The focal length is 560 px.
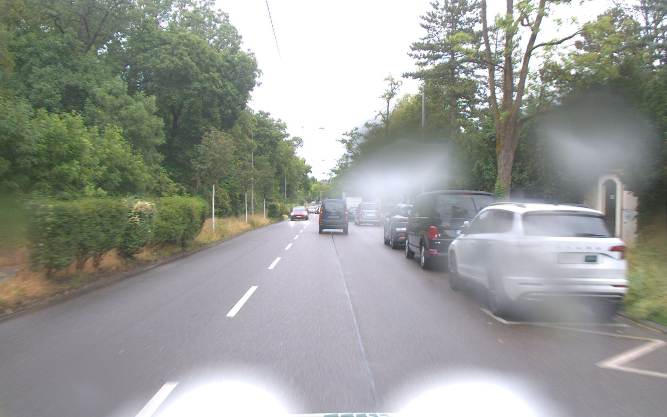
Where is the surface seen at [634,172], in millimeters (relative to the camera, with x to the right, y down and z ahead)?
(8071, -860, 15336)

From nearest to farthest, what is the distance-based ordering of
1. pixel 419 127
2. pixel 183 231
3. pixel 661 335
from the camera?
pixel 661 335, pixel 183 231, pixel 419 127

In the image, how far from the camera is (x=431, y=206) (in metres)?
14.0

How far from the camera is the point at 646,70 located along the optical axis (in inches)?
871

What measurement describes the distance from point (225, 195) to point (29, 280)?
50.4 metres

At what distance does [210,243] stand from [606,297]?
17.7 meters

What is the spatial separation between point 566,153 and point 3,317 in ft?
60.0

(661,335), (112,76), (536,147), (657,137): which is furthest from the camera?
(112,76)

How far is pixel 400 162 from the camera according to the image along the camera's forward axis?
5550 cm

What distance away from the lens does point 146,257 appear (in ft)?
50.2

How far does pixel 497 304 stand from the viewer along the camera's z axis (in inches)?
321

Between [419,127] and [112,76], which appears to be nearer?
[112,76]

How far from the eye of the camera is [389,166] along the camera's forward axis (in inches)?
2463

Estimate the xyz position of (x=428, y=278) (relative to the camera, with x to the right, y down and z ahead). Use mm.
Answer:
(1922, 1509, 12086)

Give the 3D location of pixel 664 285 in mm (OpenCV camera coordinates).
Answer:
(4822, 1129, 8314)

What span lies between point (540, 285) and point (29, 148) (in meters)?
20.6

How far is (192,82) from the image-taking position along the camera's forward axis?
42.3 meters

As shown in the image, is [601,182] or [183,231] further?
[601,182]

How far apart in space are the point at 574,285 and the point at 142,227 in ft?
35.0

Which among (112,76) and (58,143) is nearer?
(58,143)

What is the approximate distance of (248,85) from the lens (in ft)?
149

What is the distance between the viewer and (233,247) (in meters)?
20.4

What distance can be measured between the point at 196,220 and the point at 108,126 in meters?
15.5
